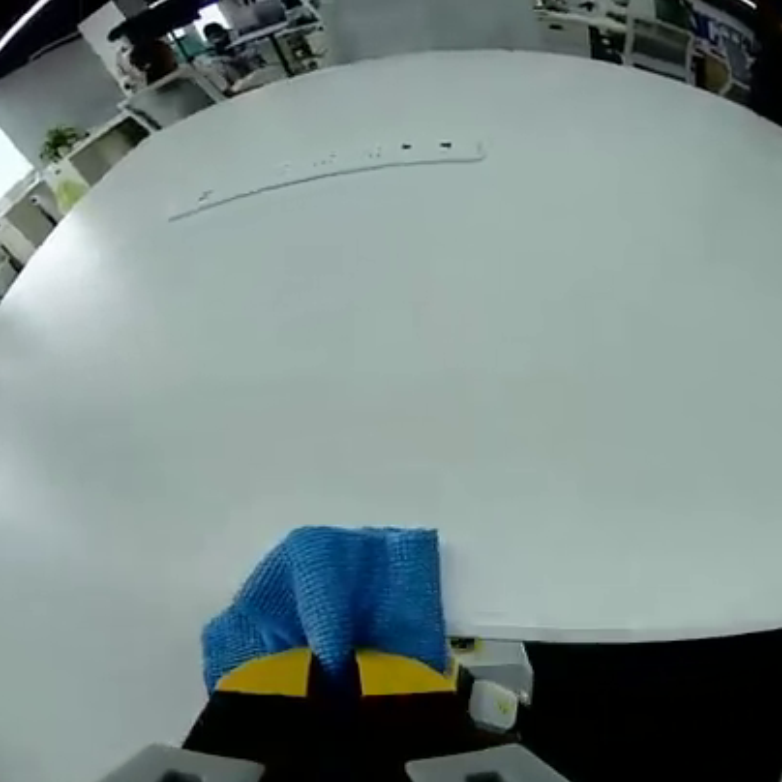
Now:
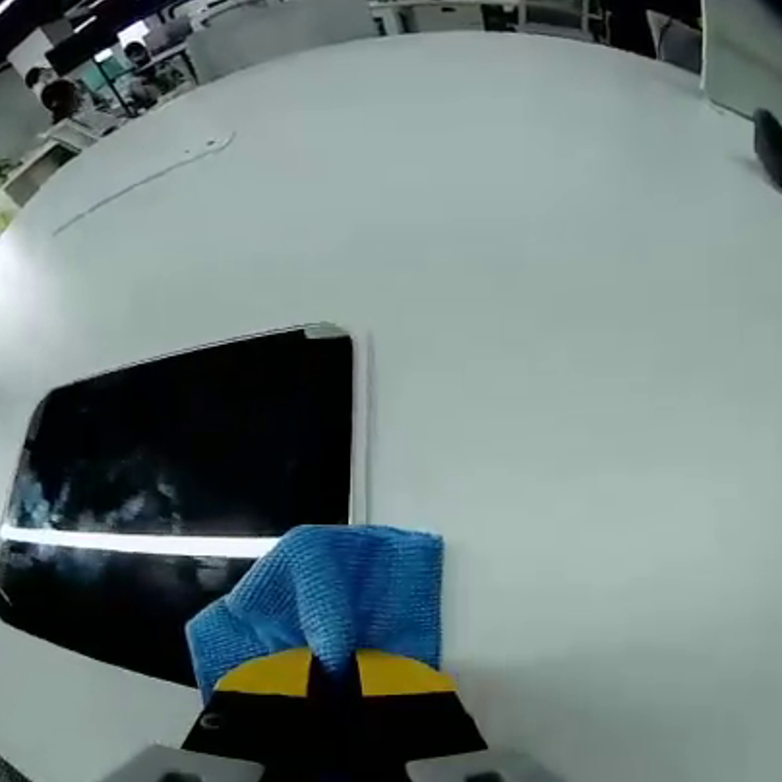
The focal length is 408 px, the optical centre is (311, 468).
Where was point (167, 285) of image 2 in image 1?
[542, 448]
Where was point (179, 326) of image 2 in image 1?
[598, 564]
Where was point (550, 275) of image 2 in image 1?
out of view
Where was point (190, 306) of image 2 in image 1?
[609, 525]
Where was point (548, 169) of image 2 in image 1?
out of view
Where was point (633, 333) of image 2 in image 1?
out of view
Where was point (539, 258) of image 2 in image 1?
out of view
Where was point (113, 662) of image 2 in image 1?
out of view
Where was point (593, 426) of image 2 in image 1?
out of view
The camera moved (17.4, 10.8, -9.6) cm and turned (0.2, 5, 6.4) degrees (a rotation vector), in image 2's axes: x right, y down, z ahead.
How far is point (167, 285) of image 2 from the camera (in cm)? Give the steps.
Same point in image 1: (542, 448)
Lens distortion: too large to triangulate
Estimated depth ≈ 24.5 cm
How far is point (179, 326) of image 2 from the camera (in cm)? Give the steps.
Same point in image 1: (598, 564)
Lens distortion: too large to triangulate
Estimated depth ≈ 22.2 cm
